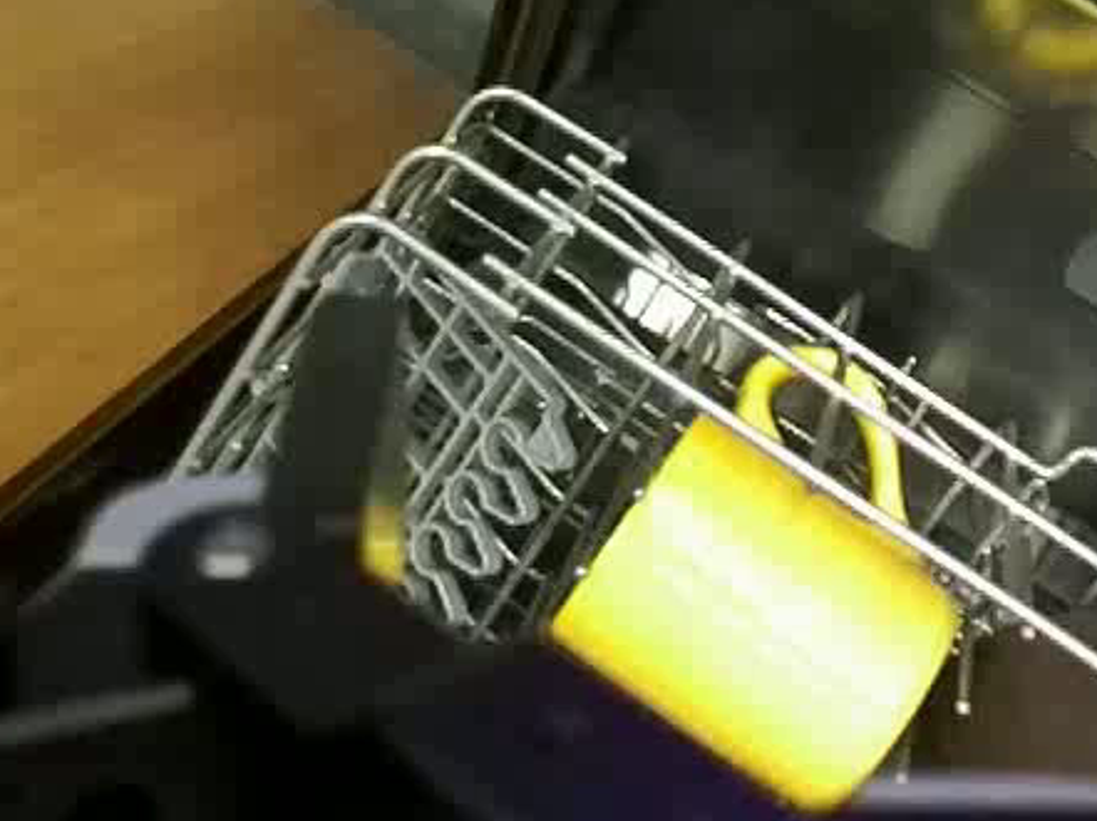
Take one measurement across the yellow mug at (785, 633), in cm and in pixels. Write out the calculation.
Real size ~ 10.1 cm
Edges: (621, 521), (910, 718)
Apparent size = sqrt((910 - 621)**2 + (718 - 521)**2) = 350 px
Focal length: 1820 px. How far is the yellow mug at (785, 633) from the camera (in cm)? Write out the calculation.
Depth = focal length * real size / apparent size = 1820 * 10.1 / 350 = 52.5 cm
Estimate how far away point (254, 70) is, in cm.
102.0
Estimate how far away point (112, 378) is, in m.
0.675
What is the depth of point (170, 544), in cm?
11.5
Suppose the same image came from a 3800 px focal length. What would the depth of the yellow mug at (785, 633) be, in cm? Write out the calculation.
Depth = focal length * real size / apparent size = 3800 * 10.1 / 350 = 109.7 cm
